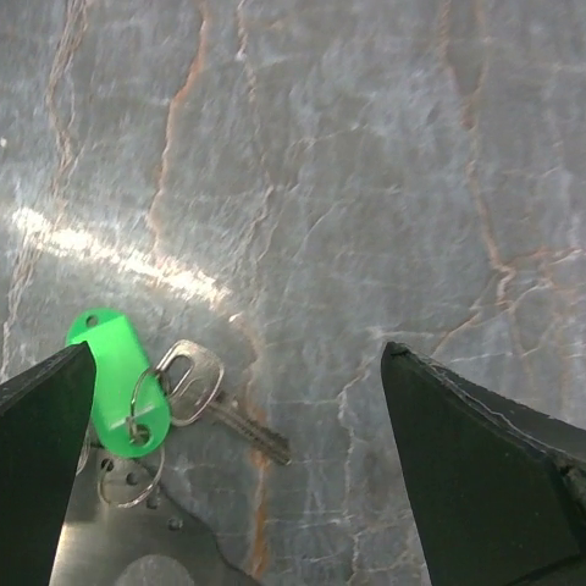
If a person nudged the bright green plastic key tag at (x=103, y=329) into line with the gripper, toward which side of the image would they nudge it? right
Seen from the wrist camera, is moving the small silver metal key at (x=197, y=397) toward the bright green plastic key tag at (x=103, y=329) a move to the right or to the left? left
